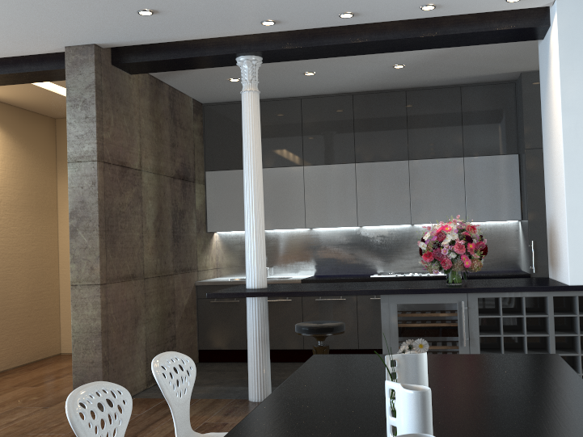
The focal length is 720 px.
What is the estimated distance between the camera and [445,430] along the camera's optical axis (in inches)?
84.5

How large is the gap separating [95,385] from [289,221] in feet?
18.9

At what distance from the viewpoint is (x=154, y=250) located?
22.8 ft

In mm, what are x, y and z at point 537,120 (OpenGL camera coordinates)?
(2521, 1003, -7330)

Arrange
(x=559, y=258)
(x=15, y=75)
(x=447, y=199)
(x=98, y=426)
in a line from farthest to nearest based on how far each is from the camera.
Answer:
1. (x=447, y=199)
2. (x=15, y=75)
3. (x=559, y=258)
4. (x=98, y=426)

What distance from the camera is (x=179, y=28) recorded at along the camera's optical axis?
5.56 metres

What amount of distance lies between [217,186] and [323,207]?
129 cm

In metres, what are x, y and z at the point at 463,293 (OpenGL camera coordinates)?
(1.27, -0.56, -5.29)

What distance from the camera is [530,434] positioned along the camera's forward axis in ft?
6.79

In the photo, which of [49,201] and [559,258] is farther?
[49,201]

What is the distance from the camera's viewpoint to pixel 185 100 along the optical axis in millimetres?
7956

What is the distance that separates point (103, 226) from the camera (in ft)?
19.4

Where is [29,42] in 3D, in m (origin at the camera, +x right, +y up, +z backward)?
(-2.11, 1.42, -5.79)

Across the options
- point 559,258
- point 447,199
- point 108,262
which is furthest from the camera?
point 447,199

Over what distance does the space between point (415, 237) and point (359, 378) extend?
5463mm

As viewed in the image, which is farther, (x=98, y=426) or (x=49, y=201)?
(x=49, y=201)

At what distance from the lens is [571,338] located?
541 cm

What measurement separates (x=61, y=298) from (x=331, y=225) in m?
3.60

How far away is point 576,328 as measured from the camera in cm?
520

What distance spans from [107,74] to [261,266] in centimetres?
209

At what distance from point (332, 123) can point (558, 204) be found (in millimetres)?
3319

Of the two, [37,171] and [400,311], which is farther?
[37,171]

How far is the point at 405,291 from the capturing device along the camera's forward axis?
533cm
